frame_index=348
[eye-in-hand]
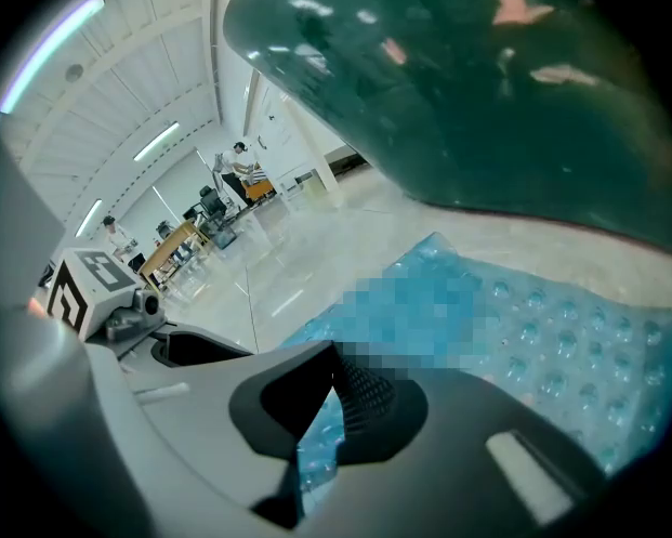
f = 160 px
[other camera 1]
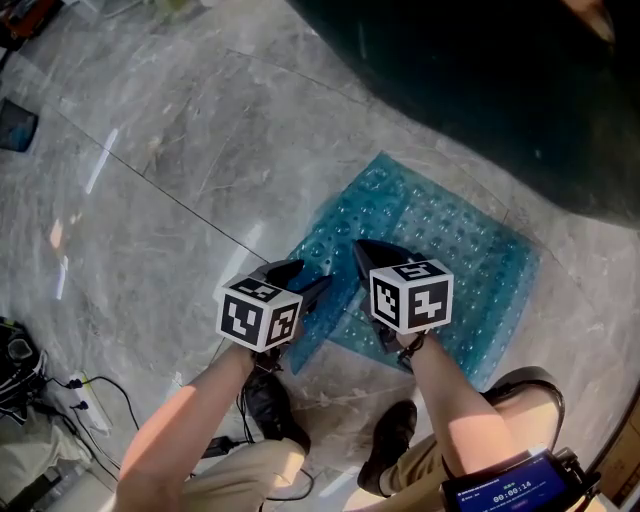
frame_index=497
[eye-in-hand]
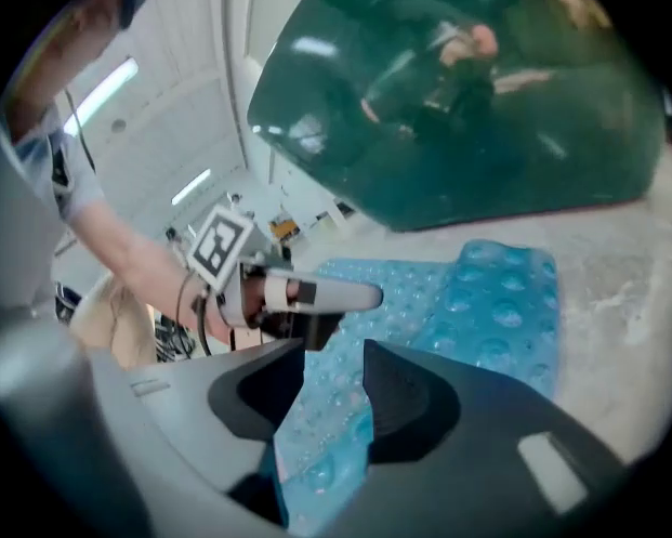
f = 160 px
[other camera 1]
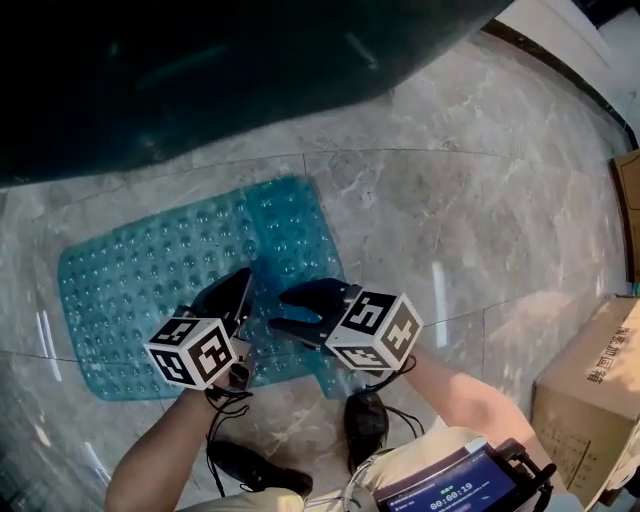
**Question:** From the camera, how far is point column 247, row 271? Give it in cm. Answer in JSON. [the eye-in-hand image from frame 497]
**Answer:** {"result_cm": 13.5}

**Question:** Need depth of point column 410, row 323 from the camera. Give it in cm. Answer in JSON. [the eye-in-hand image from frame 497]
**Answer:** {"result_cm": 22.3}

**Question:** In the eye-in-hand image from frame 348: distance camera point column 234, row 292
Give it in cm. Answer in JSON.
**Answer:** {"result_cm": 46.8}

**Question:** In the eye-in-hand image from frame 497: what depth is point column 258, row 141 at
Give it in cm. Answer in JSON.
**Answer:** {"result_cm": 210.5}

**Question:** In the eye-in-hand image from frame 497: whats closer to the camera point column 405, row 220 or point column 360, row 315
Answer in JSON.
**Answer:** {"result": "point column 360, row 315"}

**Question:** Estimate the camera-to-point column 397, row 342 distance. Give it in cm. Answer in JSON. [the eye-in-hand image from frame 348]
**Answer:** {"result_cm": 15.7}

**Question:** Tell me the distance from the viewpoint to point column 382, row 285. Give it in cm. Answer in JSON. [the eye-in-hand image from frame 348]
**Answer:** {"result_cm": 22.9}

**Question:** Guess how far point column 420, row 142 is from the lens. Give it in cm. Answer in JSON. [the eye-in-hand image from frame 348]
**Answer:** {"result_cm": 19.4}

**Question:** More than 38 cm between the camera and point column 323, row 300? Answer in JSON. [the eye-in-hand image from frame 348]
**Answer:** {"result": false}

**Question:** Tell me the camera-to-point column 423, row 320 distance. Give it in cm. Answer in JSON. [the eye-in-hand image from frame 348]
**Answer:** {"result_cm": 15.9}

